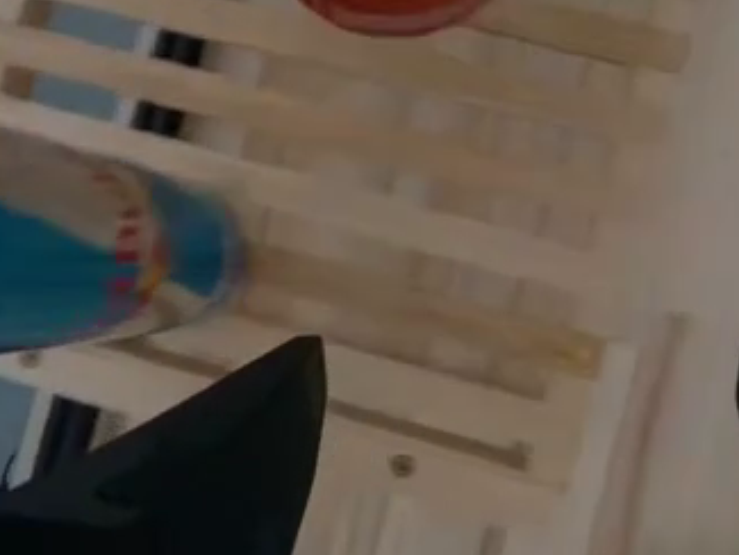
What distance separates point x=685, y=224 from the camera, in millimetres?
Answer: Approximately 391 mm.
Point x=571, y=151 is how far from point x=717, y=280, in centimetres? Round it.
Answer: Approximately 19 cm.
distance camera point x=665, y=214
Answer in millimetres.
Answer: Approximately 393 mm.
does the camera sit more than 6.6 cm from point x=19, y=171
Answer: Yes.
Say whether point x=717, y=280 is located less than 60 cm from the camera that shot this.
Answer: Yes.
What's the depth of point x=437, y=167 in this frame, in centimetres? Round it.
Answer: Approximately 25 cm.
